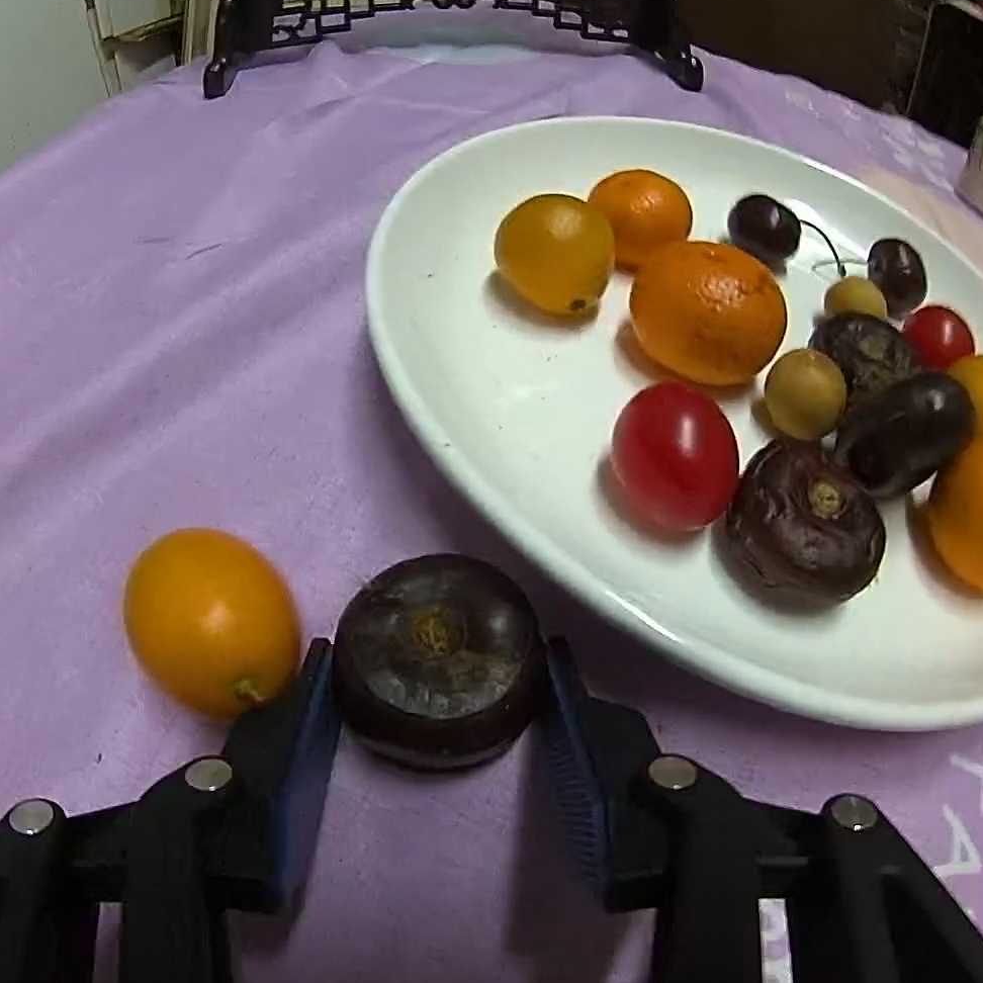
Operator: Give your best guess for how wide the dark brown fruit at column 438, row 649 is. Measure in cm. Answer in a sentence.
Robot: Side to side, the width of the dark brown fruit at column 438, row 649 is about 4 cm.
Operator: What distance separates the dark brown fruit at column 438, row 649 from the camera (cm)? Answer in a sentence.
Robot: From where the picture was taken, the dark brown fruit at column 438, row 649 is about 11 cm away.
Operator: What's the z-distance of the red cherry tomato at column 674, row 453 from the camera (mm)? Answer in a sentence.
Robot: The camera sees the red cherry tomato at column 674, row 453 at a depth of 124 mm.
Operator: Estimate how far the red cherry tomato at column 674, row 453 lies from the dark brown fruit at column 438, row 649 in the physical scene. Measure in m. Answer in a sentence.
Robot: The real-world distance between the dark brown fruit at column 438, row 649 and the red cherry tomato at column 674, row 453 is approximately 0.06 m.
